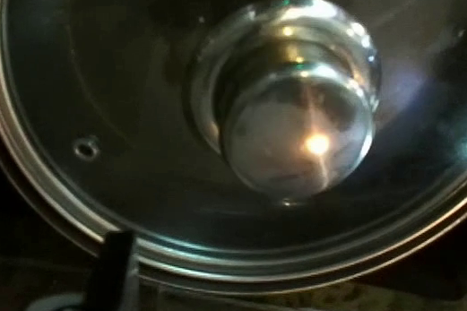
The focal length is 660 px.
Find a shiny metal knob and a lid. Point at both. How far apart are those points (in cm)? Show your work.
Shiny metal knob: at (283, 97), depth: about 17.7 cm
Lid: at (275, 31), depth: about 18.8 cm
Difference across the image: about 2.0 cm
Depth difference = 18.8 - 17.7 = 1.1 cm
Distance = sqrt(difference across the image^2 + depth difference^2) = sqrt(2.0^2 + 1.1^2) = 2.3 cm
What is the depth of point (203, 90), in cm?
19.9
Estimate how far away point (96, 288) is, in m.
0.128
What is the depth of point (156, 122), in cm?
22.7
